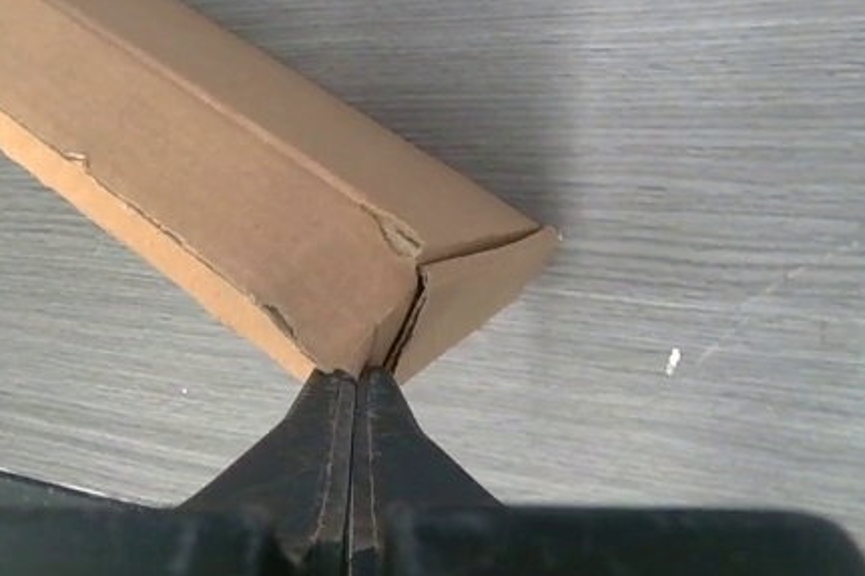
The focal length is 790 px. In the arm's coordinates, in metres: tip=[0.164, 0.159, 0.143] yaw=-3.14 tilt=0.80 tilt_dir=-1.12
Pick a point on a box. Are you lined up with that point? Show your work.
Box: pixel (350, 253)
Where the gripper would land if lowered vertically: (518, 284)
Offset right in the image ≈ 0.002 m
Offset up in the image ≈ 0.025 m
Image right, in the arm's axes = (cos(yaw), sin(yaw)) = (cos(-3.14), sin(-3.14)) = (-1.000, -0.002)
Image up, in the arm's axes = (-sin(yaw), cos(yaw)) = (0.002, -1.000)
Move = offset right × image right + offset up × image up = 0.002 × (-1.000, -0.002) + 0.025 × (0.002, -1.000) = (-0.002, -0.025) m
New position = tip + move = (0.164, 0.159) + (-0.002, -0.025) = (0.162, 0.134) m
Length of the move = √((-0.002)² + (-0.025)²) = 0.025 m
Lined up (within 0.02 m)? 0.025 ≥ 0.02, so no
